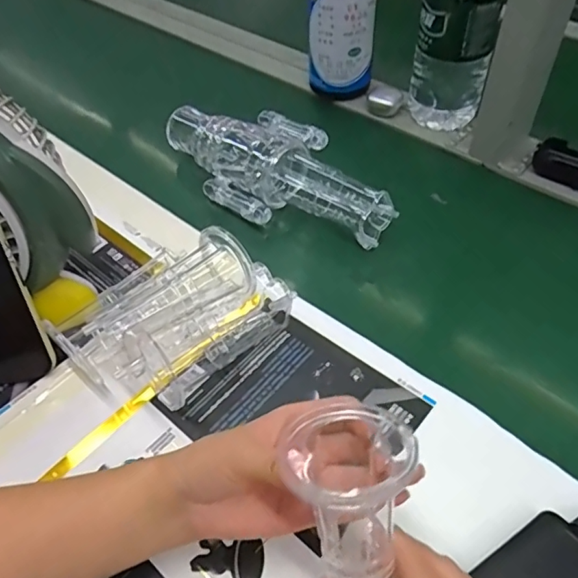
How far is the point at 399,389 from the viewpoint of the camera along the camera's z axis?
42.6 centimetres

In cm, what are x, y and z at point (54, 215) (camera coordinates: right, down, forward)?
(-19.7, -6.1, 43.7)

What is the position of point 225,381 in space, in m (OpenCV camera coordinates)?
(-0.055, 0.079, 0.445)

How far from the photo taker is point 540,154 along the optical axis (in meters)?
0.604

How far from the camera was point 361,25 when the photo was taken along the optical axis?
2.133ft

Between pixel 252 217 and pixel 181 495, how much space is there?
1.050 ft

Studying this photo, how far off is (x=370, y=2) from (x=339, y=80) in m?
0.099

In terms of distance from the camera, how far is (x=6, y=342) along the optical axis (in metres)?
0.548

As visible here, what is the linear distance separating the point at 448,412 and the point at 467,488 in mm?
59

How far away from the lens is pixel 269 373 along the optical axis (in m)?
0.446

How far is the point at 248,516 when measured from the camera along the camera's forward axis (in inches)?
12.40

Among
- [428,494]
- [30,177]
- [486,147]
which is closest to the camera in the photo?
[428,494]

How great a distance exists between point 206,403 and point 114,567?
14.0 cm

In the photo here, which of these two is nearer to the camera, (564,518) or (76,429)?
(564,518)

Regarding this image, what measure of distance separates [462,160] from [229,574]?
0.521 metres

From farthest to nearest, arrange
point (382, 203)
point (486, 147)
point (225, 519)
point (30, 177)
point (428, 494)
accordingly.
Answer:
1. point (486, 147)
2. point (382, 203)
3. point (30, 177)
4. point (428, 494)
5. point (225, 519)

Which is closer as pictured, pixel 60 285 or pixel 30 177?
pixel 30 177

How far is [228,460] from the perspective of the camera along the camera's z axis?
0.992 feet

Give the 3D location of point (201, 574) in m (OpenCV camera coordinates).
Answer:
(-0.059, 0.192, 0.350)

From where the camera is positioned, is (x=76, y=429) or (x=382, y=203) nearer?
(x=76, y=429)

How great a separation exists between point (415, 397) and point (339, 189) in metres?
0.237

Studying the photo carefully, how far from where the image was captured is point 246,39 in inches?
53.35

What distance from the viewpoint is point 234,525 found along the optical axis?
0.316m
